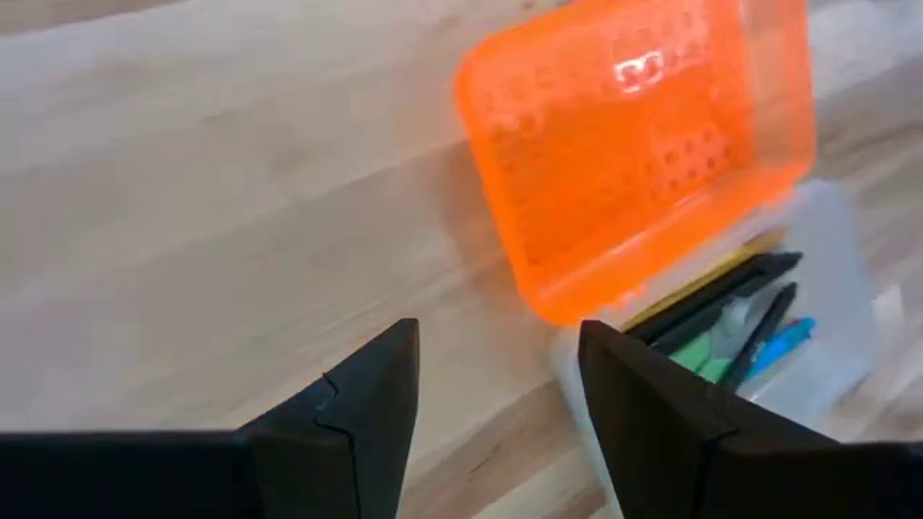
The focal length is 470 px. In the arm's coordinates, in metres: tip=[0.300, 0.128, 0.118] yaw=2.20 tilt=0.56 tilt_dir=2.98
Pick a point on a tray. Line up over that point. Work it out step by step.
Tray: pixel (829, 312)
Going straight down, the gripper lands at: (384, 313)
Offset right in the picture ~ 0.334 m
Offset up in the picture ~ -0.009 m
Picture right, in the arm's axes = (cos(yaw), sin(yaw)) = (cos(2.20), sin(2.20)) = (-0.589, 0.808)
Picture up, in the arm's axes = (-sin(yaw), cos(yaw)) = (-0.808, -0.589)
Move = offset right * picture right + offset up * picture up = 0.334 * (-0.589, 0.808) + (-0.009) * (-0.808, -0.589) = (-0.189, 0.275) m
New position = tip + move = (0.300, 0.128) + (-0.189, 0.275) = (0.111, 0.403) m
Distance to move = sqrt((-0.189)**2 + 0.275**2) = 0.334 m
Lined up already (within 0.02 m)? 0.334 >= 0.02, so no
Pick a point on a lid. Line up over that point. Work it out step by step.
Lid: pixel (633, 137)
Going straight down, the gripper lands at: (384, 313)
Offset right in the picture ~ 0.137 m
Offset up in the picture ~ 0.095 m
Picture right, in the arm's axes = (cos(yaw), sin(yaw)) = (cos(2.20), sin(2.20)) = (-0.589, 0.808)
Picture up, in the arm's axes = (-sin(yaw), cos(yaw)) = (-0.808, -0.589)
Move = offset right * picture right + offset up * picture up = 0.137 * (-0.589, 0.808) + 0.095 * (-0.808, -0.589) = (-0.157, 0.055) m
New position = tip + move = (0.300, 0.128) + (-0.157, 0.055) = (0.143, 0.183) m
Distance to move = sqrt((-0.157)**2 + 0.055**2) = 0.166 m
Lined up already (within 0.02 m)? 0.166 >= 0.02, so no
